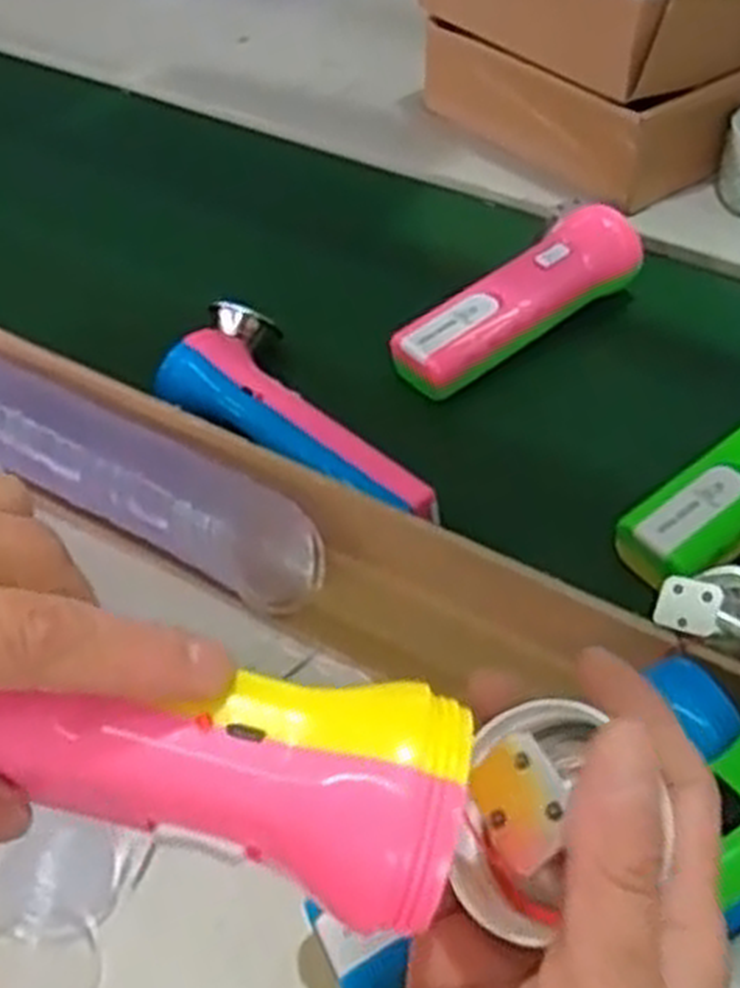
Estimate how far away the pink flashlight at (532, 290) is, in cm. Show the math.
Endpoints: (398, 372), (634, 226)
Physical span ≈ 15.7 cm
Apparent span = √((634 − 398)² + (372 − 226)²) = 278 px
Focal length ≈ 1100 px
Depth = focal length × physical span ÷ apparent span = 1100 × 15.7 ÷ 278 = 62.1 cm
